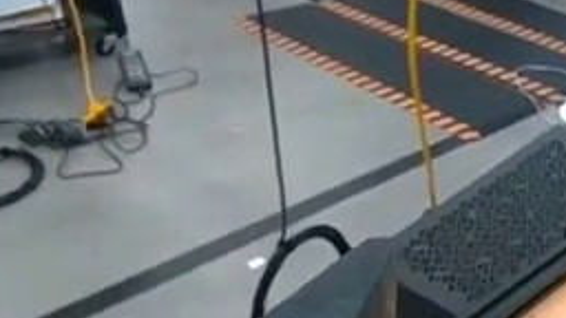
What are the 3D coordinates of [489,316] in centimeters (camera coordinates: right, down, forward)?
(13.4, 10.4, 45.3)

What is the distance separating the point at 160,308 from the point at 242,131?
885mm

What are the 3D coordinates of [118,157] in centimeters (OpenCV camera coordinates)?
(-48.3, -0.3, 234.8)

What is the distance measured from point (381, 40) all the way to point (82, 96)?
1270 millimetres

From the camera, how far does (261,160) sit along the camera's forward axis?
2327mm

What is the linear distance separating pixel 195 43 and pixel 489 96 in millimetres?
1268

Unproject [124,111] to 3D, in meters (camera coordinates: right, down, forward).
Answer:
(-0.517, -0.162, 2.618)

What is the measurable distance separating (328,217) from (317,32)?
56.74 inches

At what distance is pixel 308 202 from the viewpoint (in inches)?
83.32

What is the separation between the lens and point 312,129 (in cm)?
250.4

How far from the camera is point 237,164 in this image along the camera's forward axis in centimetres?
231.6

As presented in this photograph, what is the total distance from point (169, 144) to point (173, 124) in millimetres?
141

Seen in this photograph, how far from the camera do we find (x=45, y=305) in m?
1.77

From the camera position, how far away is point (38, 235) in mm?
2013

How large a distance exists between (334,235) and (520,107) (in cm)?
136.2

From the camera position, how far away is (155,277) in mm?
1851

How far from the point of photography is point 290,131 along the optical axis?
2504mm

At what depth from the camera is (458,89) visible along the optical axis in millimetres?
2788
